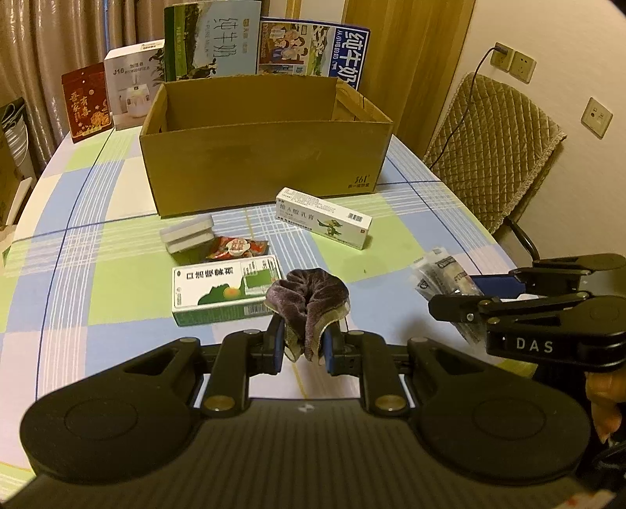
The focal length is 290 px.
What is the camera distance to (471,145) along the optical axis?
2.656 ft

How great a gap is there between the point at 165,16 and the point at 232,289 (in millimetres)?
536

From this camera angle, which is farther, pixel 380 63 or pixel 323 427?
pixel 380 63

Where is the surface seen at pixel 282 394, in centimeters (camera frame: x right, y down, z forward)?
(-2.1, 13.1, 23.9)

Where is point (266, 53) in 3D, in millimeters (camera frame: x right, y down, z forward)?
(-91, -449, 559)

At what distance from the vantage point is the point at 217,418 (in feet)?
0.182

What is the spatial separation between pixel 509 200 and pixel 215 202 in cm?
80.3

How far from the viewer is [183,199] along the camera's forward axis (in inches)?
14.15

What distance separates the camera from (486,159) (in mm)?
766

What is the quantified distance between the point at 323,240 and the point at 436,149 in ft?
2.657

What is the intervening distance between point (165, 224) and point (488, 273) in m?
0.467

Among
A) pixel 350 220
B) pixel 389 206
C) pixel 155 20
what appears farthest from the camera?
pixel 155 20

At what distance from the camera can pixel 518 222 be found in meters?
0.774

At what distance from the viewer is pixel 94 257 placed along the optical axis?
309mm

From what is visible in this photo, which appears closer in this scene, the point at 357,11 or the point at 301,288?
the point at 301,288

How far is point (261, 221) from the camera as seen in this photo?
0.390 metres

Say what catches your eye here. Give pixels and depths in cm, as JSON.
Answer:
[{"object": "long white ointment box", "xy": [323, 217], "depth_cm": 36.2}, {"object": "dark purple velvet scrunchie", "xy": [307, 294], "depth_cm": 14.5}, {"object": "small white box", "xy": [188, 235], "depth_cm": 29.9}, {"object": "green-and-white medicine box", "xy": [223, 288], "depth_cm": 27.4}, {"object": "white appliance box", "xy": [133, 84], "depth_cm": 46.0}, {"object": "red candy packet", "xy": [237, 248], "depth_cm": 33.0}]

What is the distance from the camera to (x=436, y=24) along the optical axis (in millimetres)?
668
